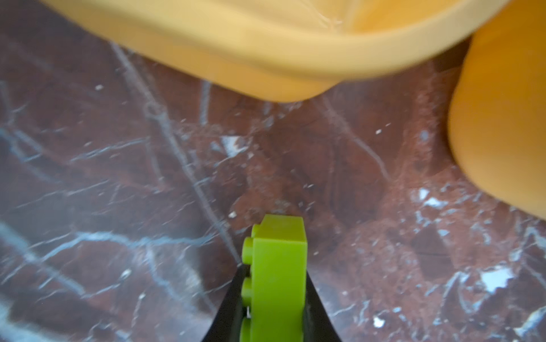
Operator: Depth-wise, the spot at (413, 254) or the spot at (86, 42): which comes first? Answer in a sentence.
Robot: Weighing the spot at (413, 254) against the spot at (86, 42) for camera distance, the nearer is the spot at (86, 42).
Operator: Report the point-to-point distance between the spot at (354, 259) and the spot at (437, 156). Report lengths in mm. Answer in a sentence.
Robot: The distance from the spot at (354, 259) to the spot at (437, 156) is 72 mm.
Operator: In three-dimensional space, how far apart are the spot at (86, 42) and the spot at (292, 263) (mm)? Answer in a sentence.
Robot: The straight-line distance between the spot at (86, 42) and the spot at (292, 263) is 128 mm.
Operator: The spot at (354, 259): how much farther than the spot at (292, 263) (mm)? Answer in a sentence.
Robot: The range offset of the spot at (354, 259) beyond the spot at (292, 263) is 37 mm.
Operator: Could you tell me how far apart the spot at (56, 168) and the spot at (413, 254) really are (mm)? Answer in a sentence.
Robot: In the real scene, the spot at (56, 168) and the spot at (413, 254) are separated by 189 mm, point to point.
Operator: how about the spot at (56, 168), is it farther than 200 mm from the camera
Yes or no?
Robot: No
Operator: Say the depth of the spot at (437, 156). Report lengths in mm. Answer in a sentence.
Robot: In this image, the depth of the spot at (437, 156) is roughly 108 mm.
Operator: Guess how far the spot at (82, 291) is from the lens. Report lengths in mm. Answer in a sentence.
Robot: The depth of the spot at (82, 291) is 93 mm.
